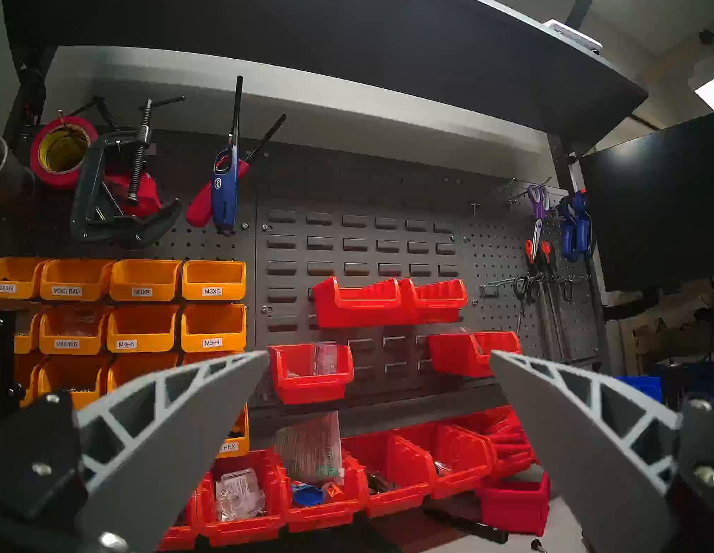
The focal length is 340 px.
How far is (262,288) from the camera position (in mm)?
618

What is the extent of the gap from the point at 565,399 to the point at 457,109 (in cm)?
113.9

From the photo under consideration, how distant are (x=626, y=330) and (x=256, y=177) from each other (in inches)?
50.41

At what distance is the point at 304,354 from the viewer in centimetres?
58.6

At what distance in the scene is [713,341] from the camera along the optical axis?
105.9 cm

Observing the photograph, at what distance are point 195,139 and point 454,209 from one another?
22.90 inches

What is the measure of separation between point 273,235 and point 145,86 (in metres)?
0.498

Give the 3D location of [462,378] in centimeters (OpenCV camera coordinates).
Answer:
(22.6, 22.0, 72.0)

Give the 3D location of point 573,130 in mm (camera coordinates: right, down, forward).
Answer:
(662, -445, 941)

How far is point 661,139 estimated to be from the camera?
2.123 ft

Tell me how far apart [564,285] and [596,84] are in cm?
52.8

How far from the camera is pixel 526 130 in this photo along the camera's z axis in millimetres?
1127

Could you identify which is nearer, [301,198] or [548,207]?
[301,198]

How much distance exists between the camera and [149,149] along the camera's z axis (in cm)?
59.0

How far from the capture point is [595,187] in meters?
0.776

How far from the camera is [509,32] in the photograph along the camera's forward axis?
596mm

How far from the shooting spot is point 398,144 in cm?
92.2

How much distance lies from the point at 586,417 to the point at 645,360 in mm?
1427

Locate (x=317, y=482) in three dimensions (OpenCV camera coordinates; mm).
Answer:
(-57, 297, 477)

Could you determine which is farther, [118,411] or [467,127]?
[467,127]

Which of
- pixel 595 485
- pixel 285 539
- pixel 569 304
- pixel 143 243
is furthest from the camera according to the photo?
pixel 569 304

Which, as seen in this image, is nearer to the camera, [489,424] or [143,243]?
[143,243]

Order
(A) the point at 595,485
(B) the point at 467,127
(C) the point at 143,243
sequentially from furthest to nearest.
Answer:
1. (B) the point at 467,127
2. (C) the point at 143,243
3. (A) the point at 595,485
